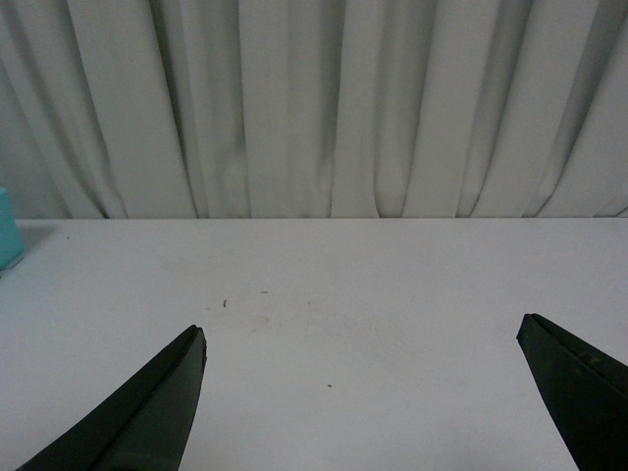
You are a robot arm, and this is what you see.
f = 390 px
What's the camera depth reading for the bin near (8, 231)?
Roughly 0.550m.
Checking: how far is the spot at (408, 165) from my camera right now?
Roughly 0.614m.
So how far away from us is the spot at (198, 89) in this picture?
Roughly 0.535m.
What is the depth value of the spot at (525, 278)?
Roughly 0.553m.
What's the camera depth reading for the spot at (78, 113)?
Roughly 0.551m.
